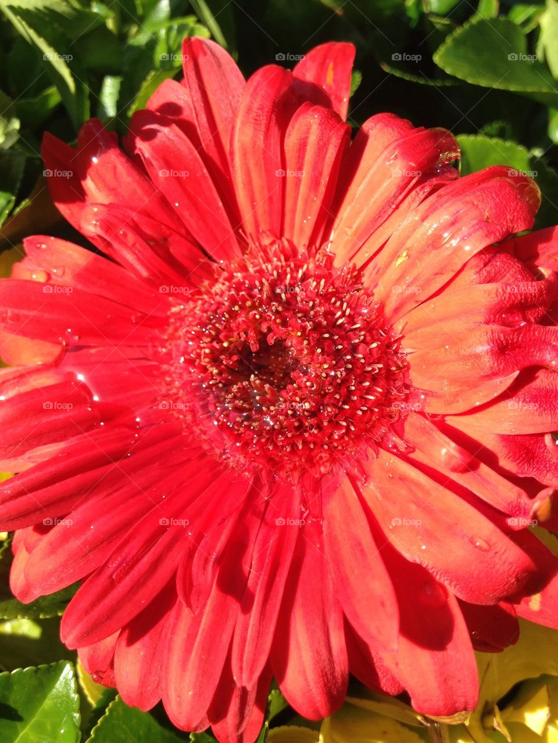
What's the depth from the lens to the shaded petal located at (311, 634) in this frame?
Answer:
6.1 inches.
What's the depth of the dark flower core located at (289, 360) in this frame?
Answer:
7.9 inches.
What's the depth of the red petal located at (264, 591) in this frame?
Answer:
6.2 inches.
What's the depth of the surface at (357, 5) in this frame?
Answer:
6.7 inches.
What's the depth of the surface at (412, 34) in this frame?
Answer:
7.1 inches.
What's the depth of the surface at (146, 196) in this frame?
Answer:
7.2 inches.
